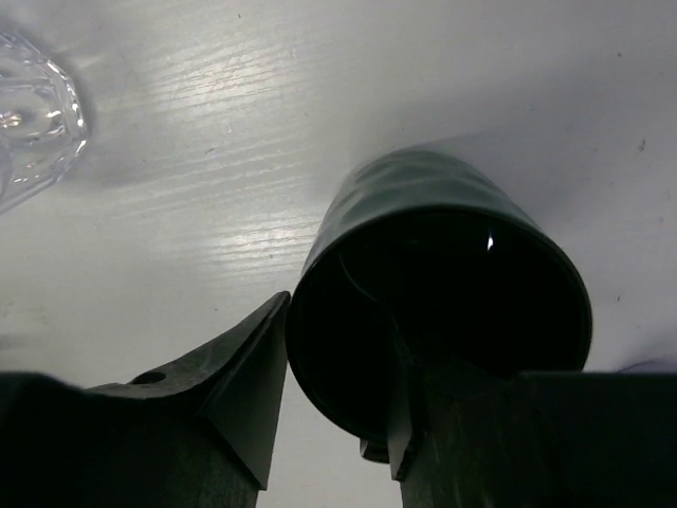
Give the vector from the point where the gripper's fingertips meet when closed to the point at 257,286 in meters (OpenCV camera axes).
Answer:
(-0.041, 0.000, 0.066)

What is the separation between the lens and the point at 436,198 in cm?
12.9

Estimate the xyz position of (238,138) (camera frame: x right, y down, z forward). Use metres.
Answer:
(-0.048, -0.050, 0.183)

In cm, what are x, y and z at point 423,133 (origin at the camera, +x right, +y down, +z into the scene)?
(3.3, -5.0, 17.7)

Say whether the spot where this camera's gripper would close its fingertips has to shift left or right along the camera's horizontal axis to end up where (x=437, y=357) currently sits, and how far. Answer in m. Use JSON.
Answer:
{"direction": "right", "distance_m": 0.025}

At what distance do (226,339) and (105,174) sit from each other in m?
0.140

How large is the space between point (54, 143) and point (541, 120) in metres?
0.216

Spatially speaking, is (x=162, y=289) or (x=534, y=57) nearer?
(x=534, y=57)

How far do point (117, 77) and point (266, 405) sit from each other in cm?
15.3

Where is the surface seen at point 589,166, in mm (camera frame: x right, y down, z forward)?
(105, -37, 179)

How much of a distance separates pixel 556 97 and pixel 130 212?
0.654 ft

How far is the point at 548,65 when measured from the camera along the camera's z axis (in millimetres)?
163

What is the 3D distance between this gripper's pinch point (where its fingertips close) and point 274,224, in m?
0.066

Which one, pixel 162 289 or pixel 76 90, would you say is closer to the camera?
pixel 76 90

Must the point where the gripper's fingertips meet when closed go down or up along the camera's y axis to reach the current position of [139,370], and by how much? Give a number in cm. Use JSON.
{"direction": "down", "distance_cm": 5.3}

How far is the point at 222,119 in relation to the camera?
0.590 ft

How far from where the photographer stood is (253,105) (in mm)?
176

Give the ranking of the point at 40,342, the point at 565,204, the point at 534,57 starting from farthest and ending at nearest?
the point at 40,342
the point at 565,204
the point at 534,57

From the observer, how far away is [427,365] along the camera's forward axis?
0.270ft

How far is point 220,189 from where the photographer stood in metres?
0.194

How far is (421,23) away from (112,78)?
13.1 centimetres

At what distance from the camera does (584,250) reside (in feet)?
0.642

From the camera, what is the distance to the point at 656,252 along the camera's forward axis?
0.194 m

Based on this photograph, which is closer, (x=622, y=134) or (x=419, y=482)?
(x=419, y=482)

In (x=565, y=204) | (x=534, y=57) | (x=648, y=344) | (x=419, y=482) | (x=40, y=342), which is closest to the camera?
(x=419, y=482)

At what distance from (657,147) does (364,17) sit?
0.439 feet

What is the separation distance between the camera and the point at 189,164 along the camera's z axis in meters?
0.190
